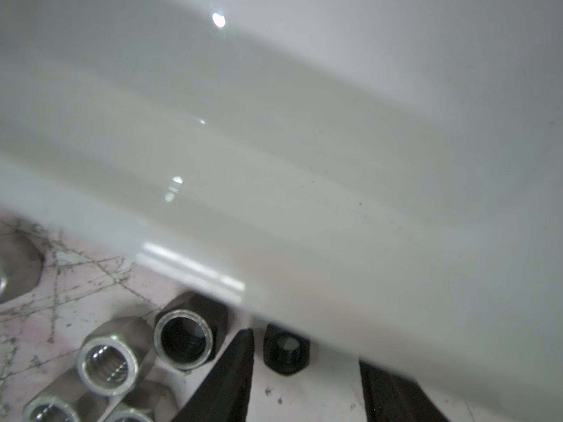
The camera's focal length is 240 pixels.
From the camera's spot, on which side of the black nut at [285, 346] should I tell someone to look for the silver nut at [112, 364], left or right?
left
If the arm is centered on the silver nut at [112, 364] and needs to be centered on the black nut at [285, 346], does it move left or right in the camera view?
right
